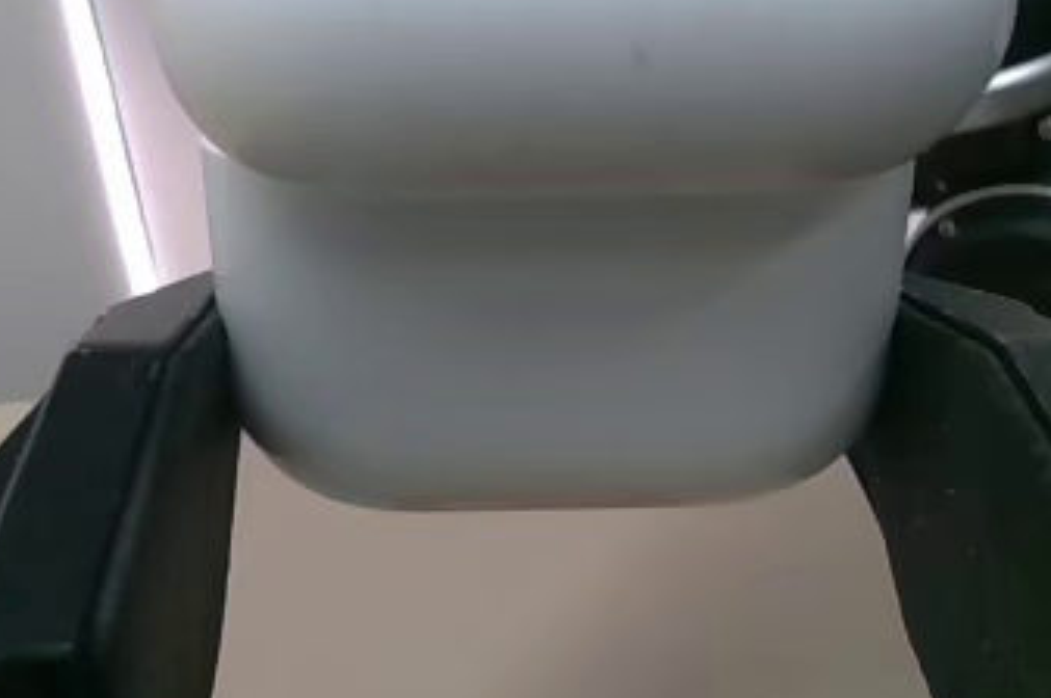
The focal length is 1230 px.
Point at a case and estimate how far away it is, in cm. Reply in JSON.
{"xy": [575, 154], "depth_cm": 7.3}
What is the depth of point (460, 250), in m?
0.08
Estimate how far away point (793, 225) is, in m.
0.08
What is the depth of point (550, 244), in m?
0.08
